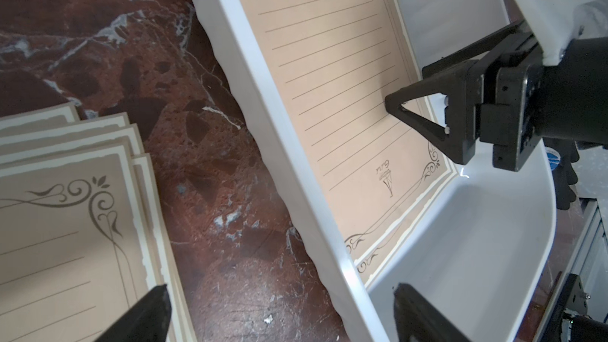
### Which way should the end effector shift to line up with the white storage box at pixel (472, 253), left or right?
right

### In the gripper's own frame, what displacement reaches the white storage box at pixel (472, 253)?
18.0cm right; 9.7cm down; 11.0cm forward.

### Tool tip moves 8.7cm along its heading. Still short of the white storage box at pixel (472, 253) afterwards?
Yes.

